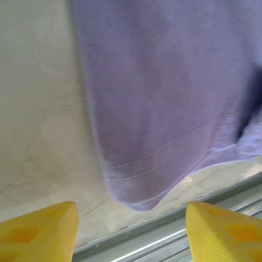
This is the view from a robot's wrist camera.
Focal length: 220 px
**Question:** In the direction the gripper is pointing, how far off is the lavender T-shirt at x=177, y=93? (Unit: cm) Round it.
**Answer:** approx. 3cm

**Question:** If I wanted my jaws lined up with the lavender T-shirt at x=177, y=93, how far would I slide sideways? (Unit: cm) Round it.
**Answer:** 2cm right

